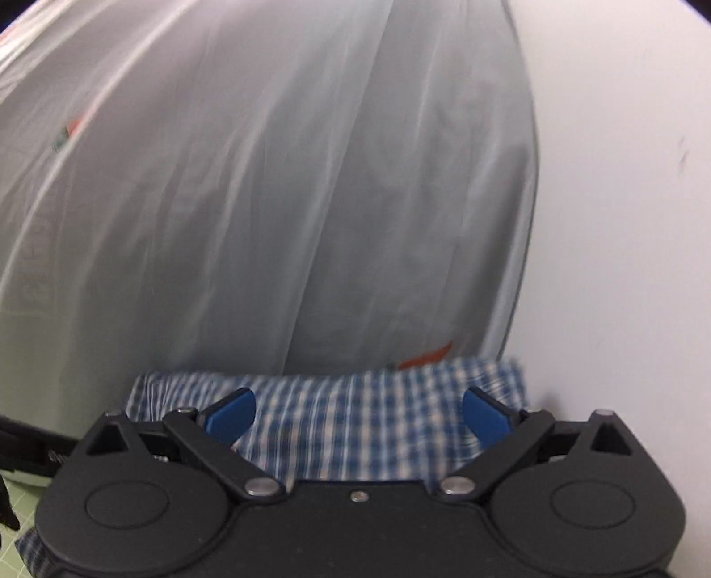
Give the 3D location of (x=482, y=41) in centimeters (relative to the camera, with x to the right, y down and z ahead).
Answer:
(9.9, -20.0, 19.5)

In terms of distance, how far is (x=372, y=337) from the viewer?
9.27 inches

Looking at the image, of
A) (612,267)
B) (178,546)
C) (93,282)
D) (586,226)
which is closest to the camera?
(178,546)

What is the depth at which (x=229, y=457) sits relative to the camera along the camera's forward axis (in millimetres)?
63

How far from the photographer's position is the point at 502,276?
22.3 centimetres

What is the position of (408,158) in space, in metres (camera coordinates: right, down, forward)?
(0.034, -0.087, 0.206)

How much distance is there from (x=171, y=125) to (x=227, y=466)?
0.725 ft

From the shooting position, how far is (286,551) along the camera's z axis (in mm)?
37

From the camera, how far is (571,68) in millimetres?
153

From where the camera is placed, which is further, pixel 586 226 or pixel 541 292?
pixel 541 292

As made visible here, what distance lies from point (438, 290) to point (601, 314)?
115 mm

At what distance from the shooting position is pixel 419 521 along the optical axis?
44 mm

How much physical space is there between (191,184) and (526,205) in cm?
23.0

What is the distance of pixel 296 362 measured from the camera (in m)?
0.235

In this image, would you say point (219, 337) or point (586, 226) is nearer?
point (586, 226)

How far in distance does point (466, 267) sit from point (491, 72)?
156mm

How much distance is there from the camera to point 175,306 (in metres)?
0.209

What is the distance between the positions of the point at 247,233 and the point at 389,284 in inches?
3.98

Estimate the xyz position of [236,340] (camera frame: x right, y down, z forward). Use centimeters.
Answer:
(-8.5, 3.6, 22.3)

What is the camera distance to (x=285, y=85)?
19.1 cm

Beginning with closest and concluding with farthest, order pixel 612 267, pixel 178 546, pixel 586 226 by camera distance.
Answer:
pixel 178 546 → pixel 612 267 → pixel 586 226

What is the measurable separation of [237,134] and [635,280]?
243 mm
